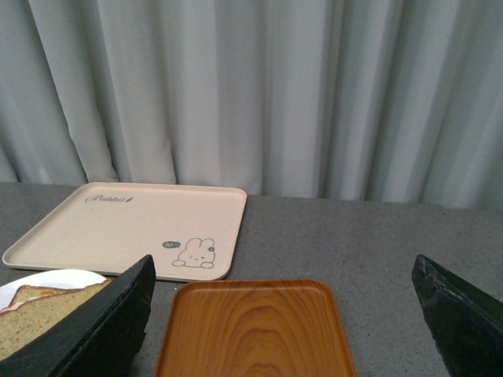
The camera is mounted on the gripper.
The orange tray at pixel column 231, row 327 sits 34cm from the gripper's fingertips.
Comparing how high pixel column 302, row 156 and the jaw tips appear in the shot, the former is higher.
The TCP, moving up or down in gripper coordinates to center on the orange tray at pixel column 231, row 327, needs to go 29cm down.
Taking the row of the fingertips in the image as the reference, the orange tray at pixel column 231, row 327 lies below it.
